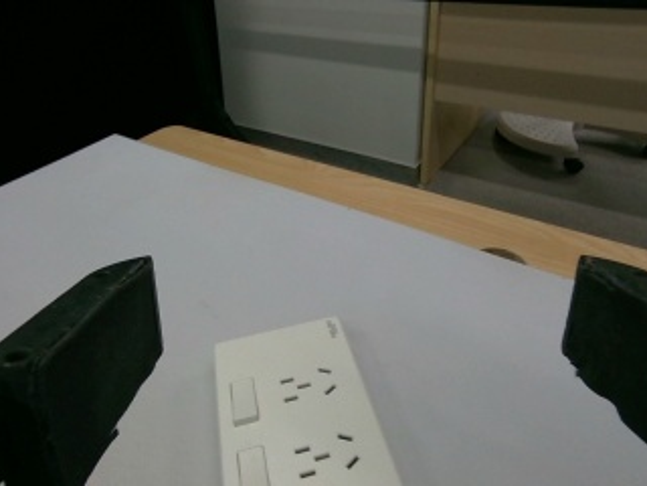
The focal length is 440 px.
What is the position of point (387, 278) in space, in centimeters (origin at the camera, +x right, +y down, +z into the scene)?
(5.2, 2.9, 36.1)

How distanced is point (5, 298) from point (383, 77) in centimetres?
137.1

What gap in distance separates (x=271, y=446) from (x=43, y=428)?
18.9 cm

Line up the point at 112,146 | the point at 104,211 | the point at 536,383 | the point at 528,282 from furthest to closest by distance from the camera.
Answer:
the point at 112,146
the point at 104,211
the point at 528,282
the point at 536,383

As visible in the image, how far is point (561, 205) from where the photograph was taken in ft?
4.93

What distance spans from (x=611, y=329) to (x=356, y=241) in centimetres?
32.3

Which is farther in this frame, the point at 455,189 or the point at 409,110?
the point at 455,189

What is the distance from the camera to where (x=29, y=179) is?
1.806 ft

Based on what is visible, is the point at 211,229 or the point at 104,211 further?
the point at 104,211

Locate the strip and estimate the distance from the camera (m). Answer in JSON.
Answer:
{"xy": [304, 416], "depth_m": 0.242}

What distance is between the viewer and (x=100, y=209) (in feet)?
1.57

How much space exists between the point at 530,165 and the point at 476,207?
1445mm

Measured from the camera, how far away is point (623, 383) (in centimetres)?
7.9

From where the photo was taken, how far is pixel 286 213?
0.45 m

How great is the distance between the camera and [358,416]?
240 millimetres

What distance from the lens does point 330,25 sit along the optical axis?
1.51m

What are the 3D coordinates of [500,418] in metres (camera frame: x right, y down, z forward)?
(0.105, 0.104, 0.259)

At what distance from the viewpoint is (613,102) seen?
4.015ft
